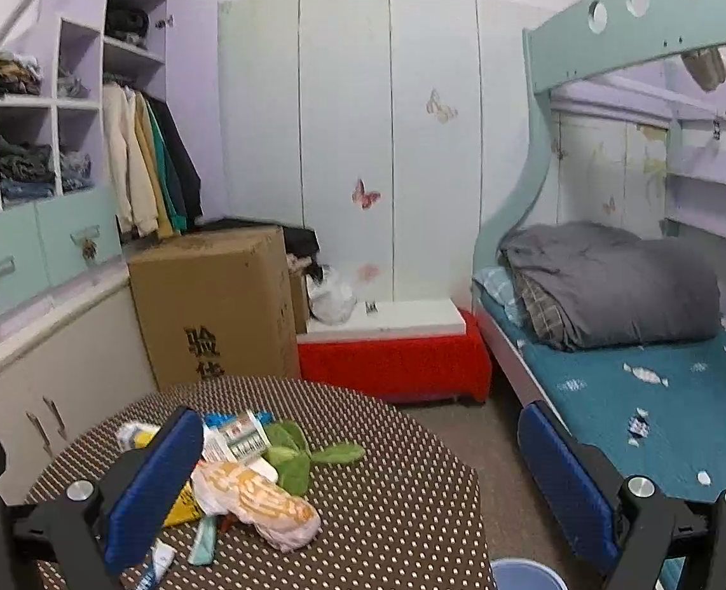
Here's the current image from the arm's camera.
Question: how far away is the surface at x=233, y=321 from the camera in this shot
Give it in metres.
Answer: 1.10

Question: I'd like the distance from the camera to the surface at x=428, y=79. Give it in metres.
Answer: 1.50

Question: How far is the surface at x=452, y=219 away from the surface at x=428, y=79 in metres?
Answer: 0.64

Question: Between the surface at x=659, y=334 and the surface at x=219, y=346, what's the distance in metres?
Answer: 1.49

